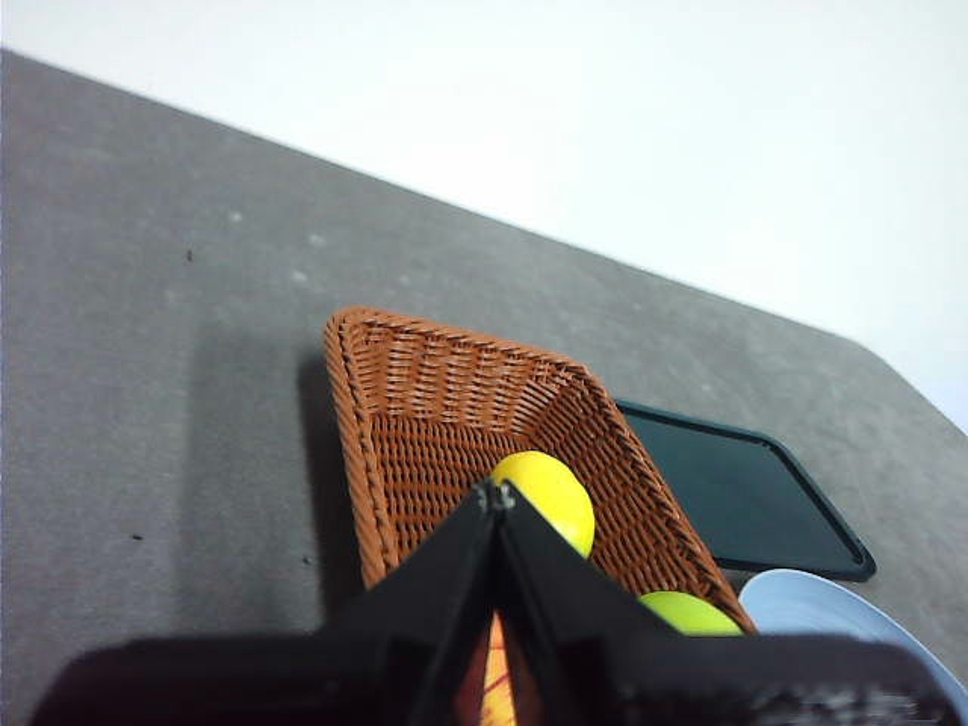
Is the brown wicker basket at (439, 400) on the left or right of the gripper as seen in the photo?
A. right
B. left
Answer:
B. left
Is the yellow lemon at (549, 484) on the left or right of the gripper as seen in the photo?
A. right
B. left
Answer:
A. right
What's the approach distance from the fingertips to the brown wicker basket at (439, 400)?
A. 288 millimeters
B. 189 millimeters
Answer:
A. 288 millimeters
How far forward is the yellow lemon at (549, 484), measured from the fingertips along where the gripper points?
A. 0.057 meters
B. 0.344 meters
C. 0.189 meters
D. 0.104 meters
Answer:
C. 0.189 meters
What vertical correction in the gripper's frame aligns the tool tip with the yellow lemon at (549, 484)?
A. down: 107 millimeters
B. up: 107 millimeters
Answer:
A. down: 107 millimeters
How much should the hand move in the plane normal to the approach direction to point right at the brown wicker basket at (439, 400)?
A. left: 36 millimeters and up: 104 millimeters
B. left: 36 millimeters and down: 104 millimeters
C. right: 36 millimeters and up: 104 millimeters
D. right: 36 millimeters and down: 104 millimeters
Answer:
B. left: 36 millimeters and down: 104 millimeters
